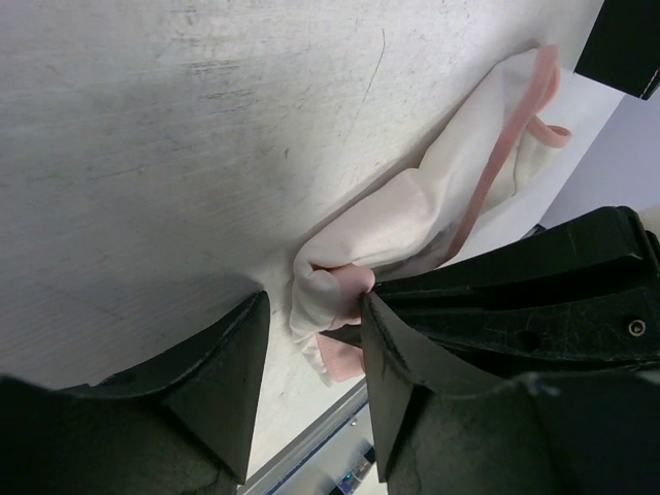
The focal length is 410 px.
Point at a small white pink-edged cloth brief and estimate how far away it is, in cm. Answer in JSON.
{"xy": [408, 227], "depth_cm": 16.2}
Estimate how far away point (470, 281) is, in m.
0.17
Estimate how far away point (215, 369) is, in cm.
8.2
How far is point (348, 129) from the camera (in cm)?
12.8
